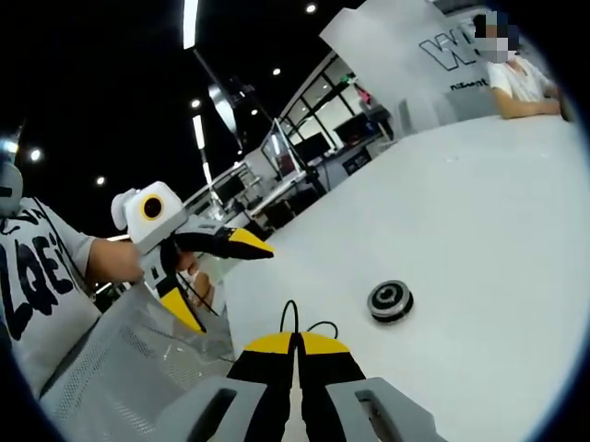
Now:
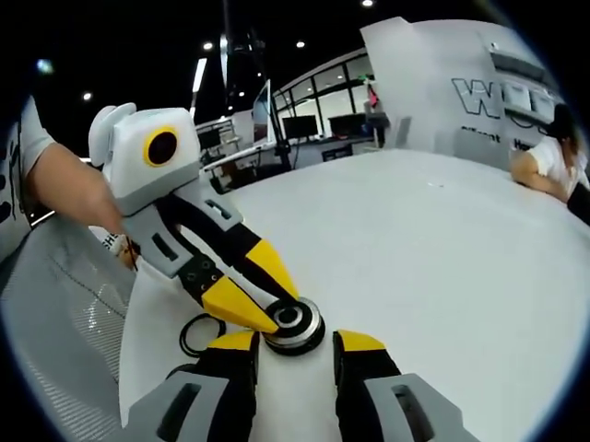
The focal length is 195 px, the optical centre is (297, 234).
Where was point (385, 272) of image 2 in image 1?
[435, 246]
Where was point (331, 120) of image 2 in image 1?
[336, 130]
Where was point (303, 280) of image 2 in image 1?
[379, 273]
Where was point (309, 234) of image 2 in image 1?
[369, 240]
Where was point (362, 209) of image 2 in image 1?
[401, 206]
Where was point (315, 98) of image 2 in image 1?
[313, 115]
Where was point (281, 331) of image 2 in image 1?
[382, 306]
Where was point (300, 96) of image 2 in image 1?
[298, 118]
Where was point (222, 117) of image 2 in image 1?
[236, 163]
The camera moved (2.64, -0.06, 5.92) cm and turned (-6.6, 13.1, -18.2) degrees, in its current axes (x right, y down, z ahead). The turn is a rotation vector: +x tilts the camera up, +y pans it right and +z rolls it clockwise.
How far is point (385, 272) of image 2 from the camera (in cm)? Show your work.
Same point in image 1: (435, 246)
Lens distortion: too large to triangulate
Estimated depth ≈ 16.6 cm
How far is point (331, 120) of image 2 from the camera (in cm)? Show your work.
Same point in image 1: (336, 130)
Lens distortion: too large to triangulate
Estimated depth ≈ 316.0 cm
